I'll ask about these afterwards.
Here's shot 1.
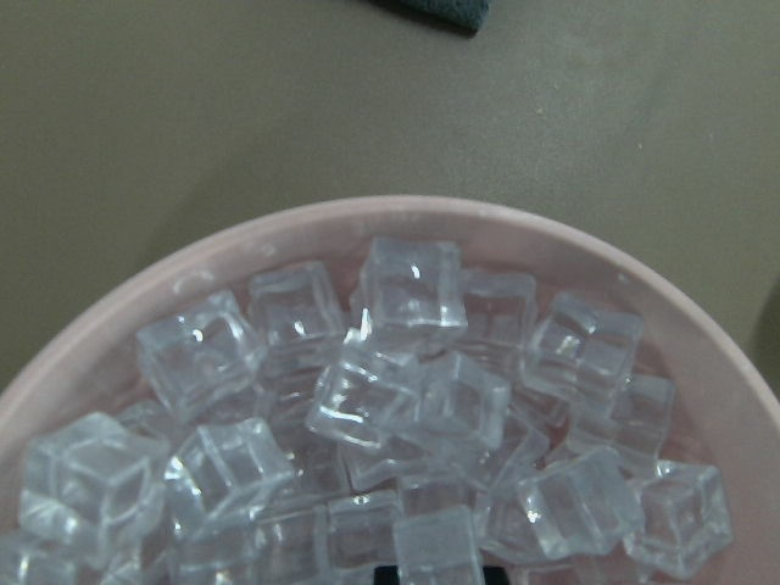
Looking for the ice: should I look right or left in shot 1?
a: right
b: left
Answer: b
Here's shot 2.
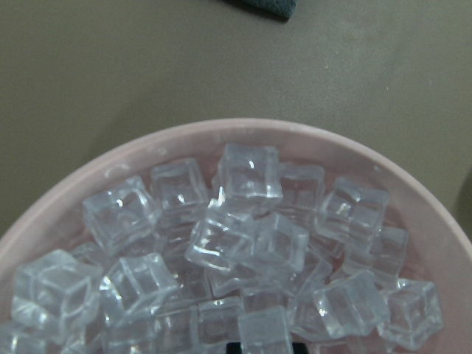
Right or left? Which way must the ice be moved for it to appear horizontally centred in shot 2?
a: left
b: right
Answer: b
